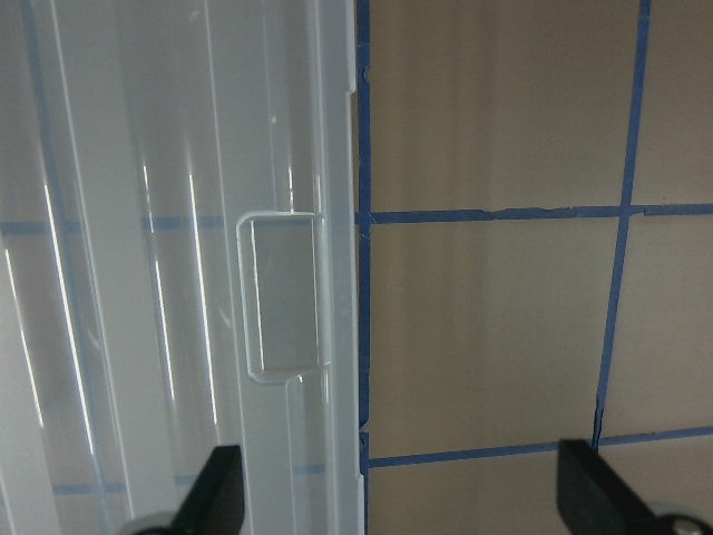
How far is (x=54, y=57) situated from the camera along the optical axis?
37.6cm

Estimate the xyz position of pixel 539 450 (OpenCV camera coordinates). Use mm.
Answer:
(184, 187, 527)

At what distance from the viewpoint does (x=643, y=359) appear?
515mm

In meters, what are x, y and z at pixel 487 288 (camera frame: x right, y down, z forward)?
(0.117, 0.019, 0.472)

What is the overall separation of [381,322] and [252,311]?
0.376 feet

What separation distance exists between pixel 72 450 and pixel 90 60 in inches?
12.95

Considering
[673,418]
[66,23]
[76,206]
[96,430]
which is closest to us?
[66,23]

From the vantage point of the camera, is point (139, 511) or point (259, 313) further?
point (139, 511)

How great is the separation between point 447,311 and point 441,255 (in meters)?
0.053

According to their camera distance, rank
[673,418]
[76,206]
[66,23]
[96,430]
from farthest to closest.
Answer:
[673,418] → [96,430] → [76,206] → [66,23]

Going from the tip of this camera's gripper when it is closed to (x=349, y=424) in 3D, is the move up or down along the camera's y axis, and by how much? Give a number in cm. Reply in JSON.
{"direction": "down", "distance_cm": 9.0}

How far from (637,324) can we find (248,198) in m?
0.387

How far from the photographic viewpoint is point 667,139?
1.504 feet

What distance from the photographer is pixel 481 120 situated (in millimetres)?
432

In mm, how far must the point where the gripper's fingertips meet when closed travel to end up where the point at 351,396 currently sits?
328

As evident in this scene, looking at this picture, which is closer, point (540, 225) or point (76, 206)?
point (76, 206)

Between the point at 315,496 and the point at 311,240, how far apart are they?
0.837 ft

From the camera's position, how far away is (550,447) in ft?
1.735

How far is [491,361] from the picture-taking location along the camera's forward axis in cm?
49.3

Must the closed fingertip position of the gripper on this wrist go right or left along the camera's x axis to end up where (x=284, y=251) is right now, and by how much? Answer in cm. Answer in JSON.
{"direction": "left", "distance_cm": 7.4}

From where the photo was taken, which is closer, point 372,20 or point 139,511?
point 372,20

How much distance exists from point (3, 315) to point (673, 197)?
58.8 centimetres

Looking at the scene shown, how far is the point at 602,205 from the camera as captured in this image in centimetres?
46.6

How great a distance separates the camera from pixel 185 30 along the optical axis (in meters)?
0.384

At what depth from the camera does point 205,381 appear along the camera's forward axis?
0.458 metres

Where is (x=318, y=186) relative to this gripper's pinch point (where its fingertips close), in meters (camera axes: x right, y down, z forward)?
(-0.045, -0.124, 0.268)

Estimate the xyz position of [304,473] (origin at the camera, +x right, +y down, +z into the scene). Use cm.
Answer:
(-5.2, 19.7, 49.6)
